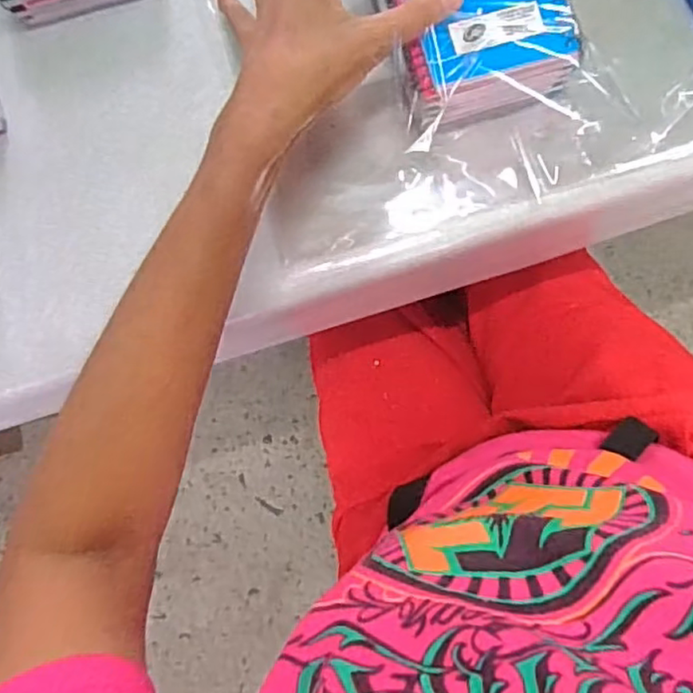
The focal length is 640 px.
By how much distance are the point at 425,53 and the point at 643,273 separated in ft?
3.122

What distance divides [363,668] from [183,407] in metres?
0.142

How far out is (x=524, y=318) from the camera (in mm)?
547

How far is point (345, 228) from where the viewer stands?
38.9 cm

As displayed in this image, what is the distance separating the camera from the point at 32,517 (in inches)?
11.71

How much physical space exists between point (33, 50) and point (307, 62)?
21.1 centimetres

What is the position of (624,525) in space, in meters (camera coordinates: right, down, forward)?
(0.119, 0.074, 0.272)

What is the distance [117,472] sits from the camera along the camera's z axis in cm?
29.9

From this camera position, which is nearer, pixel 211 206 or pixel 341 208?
pixel 211 206

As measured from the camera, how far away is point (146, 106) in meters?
0.397

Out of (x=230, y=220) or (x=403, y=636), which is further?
(x=230, y=220)

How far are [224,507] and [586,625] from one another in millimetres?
996

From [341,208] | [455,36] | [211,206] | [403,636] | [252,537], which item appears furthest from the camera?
[252,537]

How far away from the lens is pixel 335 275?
1.265 ft

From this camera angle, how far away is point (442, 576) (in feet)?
0.912

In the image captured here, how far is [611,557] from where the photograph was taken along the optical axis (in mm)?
251

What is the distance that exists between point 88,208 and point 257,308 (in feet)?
0.413

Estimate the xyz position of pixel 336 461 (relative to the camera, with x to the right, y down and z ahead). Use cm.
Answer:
(-0.7, 10.2, 60.2)

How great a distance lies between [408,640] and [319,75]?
252 millimetres

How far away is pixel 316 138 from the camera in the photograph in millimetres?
389

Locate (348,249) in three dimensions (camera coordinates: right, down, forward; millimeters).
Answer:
(2, -62, 387)

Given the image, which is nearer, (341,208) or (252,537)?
(341,208)

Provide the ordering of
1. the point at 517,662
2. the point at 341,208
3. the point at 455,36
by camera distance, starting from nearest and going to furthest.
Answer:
the point at 517,662 < the point at 455,36 < the point at 341,208
